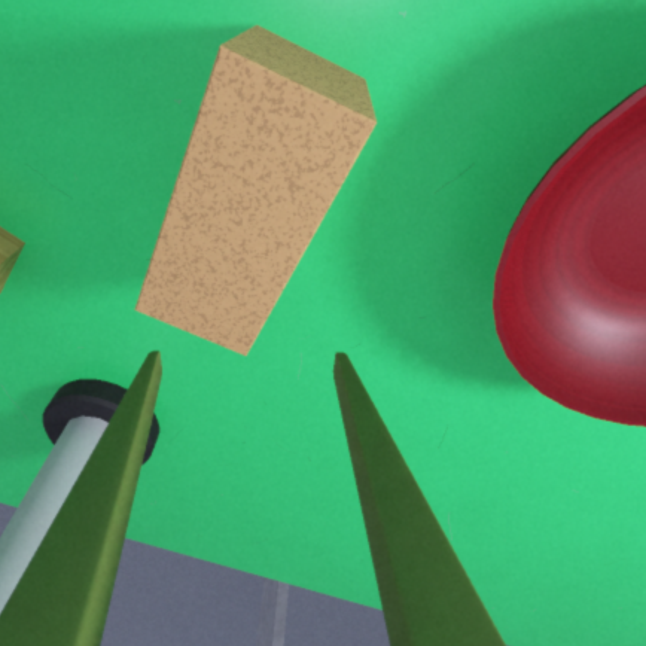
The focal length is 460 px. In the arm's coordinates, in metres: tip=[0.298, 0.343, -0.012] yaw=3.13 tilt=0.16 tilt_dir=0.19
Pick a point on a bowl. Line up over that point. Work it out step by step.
Bowl: pixel (631, 259)
Spot straight below the gripper: (274, 248)
Offset right in the picture: about 0.175 m
Offset up in the picture: about -0.031 m
Picture right, in the arm's axes = (cos(yaw), sin(yaw)) = (cos(3.13), sin(3.13)) = (-1.000, 0.012)
Picture up, in the arm's axes = (-sin(yaw), cos(yaw)) = (-0.012, -1.000)
Move = offset right * picture right + offset up * picture up = 0.175 * (-1.000, 0.012) + (-0.031) * (-0.012, -1.000) = (-0.175, 0.033) m
New position = tip + move = (0.298, 0.343) + (-0.175, 0.033) = (0.123, 0.376) m
Length of the move = sqrt((-0.175)^2 + 0.033^2) = 0.178 m
Lined up to begin with (within 0.02 m)? 0.178 >= 0.02, so no
